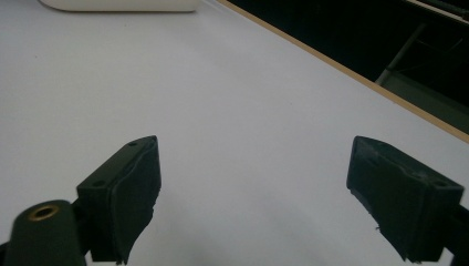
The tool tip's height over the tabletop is 66 millimetres.
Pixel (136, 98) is 0 millimetres above the tabletop.
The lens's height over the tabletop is 141 millimetres.
